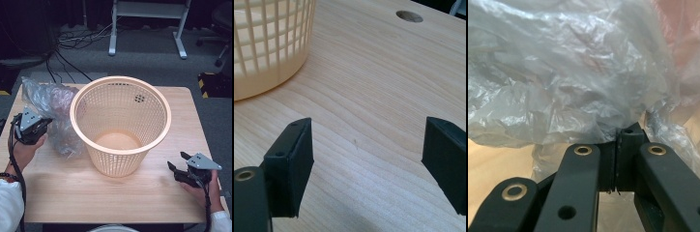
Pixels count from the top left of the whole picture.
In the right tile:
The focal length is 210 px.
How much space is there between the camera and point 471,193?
263 millimetres

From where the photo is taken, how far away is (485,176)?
0.917ft

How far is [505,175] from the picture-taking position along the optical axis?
0.276 meters

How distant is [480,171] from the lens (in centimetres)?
28.8

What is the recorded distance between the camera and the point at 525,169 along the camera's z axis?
10.90 inches

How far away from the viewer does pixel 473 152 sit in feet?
1.044

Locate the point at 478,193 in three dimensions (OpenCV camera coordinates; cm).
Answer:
(-13.0, 9.6, 26.1)

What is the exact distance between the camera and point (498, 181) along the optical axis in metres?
0.271

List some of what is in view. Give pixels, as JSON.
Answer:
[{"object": "bag", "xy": [532, 73]}]

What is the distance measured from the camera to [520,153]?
30.0 centimetres

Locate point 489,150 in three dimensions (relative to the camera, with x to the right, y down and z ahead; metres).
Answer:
(-0.140, 0.051, 0.316)
